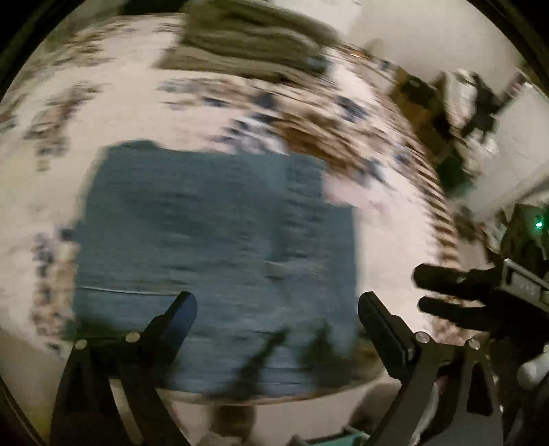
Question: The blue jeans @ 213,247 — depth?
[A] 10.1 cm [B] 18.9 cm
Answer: B

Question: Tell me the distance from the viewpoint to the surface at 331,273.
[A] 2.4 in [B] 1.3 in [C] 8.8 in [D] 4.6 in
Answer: C

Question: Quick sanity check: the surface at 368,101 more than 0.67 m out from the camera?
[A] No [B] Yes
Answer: A

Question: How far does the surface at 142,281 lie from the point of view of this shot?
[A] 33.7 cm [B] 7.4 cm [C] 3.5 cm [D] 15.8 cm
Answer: D

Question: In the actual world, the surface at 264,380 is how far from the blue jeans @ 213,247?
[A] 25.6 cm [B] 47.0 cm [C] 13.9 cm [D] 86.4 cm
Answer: C

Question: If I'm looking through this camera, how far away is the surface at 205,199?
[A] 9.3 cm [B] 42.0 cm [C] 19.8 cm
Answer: C

